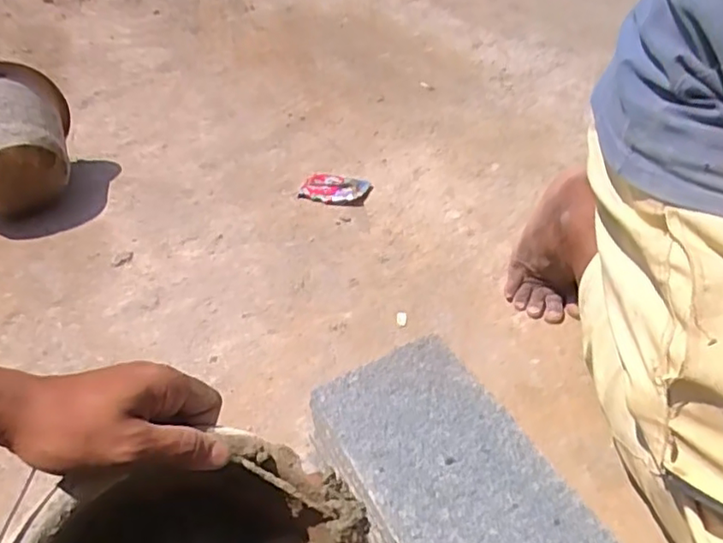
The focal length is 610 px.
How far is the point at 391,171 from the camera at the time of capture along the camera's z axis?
1.089 metres

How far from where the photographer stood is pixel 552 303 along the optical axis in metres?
0.799

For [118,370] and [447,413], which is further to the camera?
[447,413]

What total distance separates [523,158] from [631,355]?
24.99 inches

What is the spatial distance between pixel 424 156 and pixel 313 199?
23.4 centimetres

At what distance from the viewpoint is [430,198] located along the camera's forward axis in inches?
40.10

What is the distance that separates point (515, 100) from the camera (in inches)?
50.35

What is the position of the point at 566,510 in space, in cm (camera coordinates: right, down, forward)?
(16.7, 19.5, 50.1)

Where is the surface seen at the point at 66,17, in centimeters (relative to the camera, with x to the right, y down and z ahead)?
(-94.9, -81.5, 191.4)

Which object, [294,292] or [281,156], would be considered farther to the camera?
[281,156]

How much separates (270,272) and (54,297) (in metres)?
0.320

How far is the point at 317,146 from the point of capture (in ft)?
3.880

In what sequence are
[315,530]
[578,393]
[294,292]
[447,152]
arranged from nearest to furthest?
[315,530] < [578,393] < [294,292] < [447,152]

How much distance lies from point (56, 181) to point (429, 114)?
0.704m

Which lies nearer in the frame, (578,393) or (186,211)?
(578,393)

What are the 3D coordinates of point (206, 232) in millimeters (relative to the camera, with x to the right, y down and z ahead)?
(-251, -63, 971)

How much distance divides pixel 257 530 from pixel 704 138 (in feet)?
1.549

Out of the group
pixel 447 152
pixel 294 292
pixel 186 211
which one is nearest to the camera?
pixel 294 292

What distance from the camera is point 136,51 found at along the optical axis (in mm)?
1647

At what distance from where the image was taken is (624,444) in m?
0.566

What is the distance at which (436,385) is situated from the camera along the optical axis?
1.974ft

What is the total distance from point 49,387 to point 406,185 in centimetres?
78.3

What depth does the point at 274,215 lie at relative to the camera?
3.305 ft
